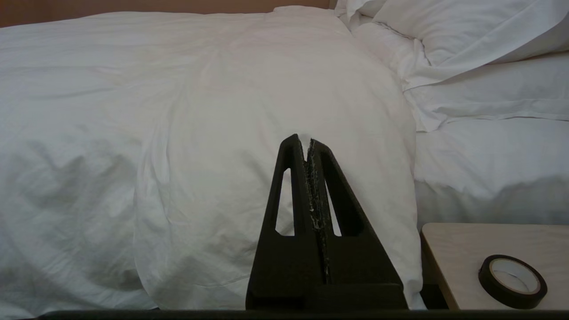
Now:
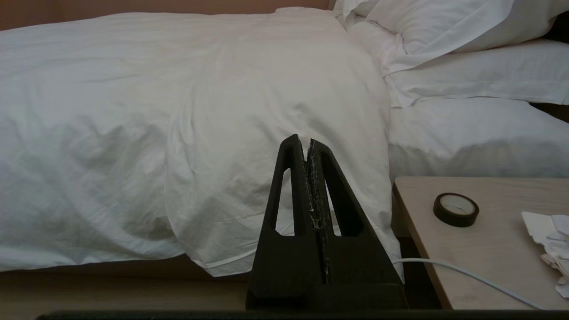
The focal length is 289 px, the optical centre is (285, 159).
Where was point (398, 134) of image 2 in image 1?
[423, 166]
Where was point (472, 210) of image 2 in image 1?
[537, 286]
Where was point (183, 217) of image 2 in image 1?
[156, 274]
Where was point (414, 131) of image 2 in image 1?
[444, 163]
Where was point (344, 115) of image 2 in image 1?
[360, 150]
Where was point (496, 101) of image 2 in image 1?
[540, 122]
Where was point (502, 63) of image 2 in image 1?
[549, 76]
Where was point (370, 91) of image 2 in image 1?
[391, 115]
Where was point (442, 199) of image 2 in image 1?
[492, 264]
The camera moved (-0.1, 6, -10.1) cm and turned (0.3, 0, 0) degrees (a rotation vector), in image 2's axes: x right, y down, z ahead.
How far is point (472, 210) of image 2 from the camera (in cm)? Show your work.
In image 1: (537, 286)
Lens distortion: small
Corrected for the turn = (537, 286) rotated by (-0.3, 0, 0) degrees = (538, 288)
Parallax in y = 288 - 210 = 78 px
Pixels from centre = 288 - 159 = 129 px
Depth = (focal length * move down - pixels from centre * move ahead) / parallax = (289 * 6 - 129 * (-10.1)) / 78 = (1734 - (-1302.9)) / 78 = 3036.9 / 78 = 38.9 cm
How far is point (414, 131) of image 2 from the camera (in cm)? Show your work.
In image 1: (444, 163)
Lens distortion: small
Corrected for the turn = (444, 163) rotated by (-0.3, 0, 0) degrees = (444, 165)
Parallax in y = 165 - 131 = 34 px
Pixels from centre = 165 - 159 = 6 px
Depth = (focal length * move down - pixels from centre * move ahead) / parallax = (289 * 6 - 6 * (-10.1)) / 34 = (1734 - (-60.6)) / 34 = 1794.6 / 34 = 52.8 cm
